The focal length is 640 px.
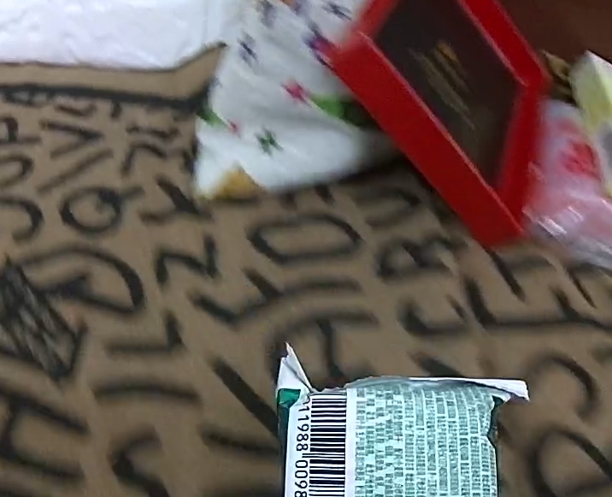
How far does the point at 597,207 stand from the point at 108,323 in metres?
0.19

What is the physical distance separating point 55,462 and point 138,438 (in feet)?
0.09

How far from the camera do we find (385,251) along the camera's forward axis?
0.24 metres

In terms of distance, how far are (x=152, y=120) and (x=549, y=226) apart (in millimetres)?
185

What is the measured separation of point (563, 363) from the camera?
0.688 feet

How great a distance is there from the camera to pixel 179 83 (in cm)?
32.4

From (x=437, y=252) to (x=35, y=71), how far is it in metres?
0.25

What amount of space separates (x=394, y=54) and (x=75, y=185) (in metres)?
0.14

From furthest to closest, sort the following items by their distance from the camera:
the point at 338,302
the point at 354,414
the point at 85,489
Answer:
the point at 338,302 → the point at 85,489 → the point at 354,414

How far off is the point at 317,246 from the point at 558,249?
0.10m

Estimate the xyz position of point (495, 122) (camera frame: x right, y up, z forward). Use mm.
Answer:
(88, 62, 292)

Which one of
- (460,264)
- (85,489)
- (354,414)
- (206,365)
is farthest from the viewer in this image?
(460,264)

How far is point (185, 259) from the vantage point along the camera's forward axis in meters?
0.23

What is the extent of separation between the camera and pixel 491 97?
0.30m

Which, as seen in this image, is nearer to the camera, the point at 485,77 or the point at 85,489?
the point at 85,489

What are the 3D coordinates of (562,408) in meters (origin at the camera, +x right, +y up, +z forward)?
(0.085, -0.052, 0.196)

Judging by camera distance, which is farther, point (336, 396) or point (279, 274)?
point (279, 274)

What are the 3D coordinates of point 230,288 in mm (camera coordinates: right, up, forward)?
(-26, -13, 219)

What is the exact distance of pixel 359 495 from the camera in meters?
0.13

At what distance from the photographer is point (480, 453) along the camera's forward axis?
12.9 centimetres

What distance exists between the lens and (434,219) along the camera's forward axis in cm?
24.9

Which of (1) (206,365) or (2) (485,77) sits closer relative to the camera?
(1) (206,365)

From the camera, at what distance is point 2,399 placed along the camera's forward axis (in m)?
0.18
